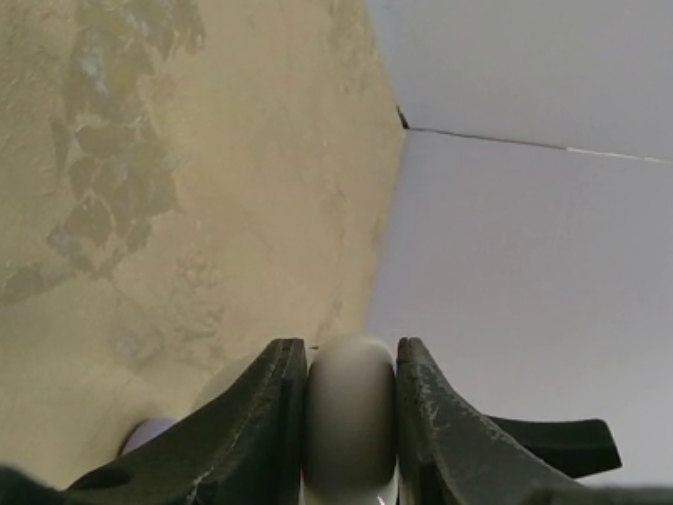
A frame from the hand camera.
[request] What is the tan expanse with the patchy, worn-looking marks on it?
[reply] A worn, tan-coloured surface
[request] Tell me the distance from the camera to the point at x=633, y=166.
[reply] ~82 cm.
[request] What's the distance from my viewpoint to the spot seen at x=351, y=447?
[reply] ~12 cm.
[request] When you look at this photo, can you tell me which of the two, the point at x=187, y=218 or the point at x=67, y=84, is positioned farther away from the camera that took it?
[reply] The point at x=187, y=218.
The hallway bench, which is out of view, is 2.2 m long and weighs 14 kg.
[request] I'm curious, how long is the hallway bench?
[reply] 2.2 m
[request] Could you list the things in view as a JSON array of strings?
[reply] ["dark gripper fingers", "pale rounded object", "worn tan surface", "light grey panels", "black piece at lower right", "lavender curved object"]
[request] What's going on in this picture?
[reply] Two dark gripper fingers sit on either side of a pale rounded object, with a worn tan surface on the left and plain light grey panels on the right.
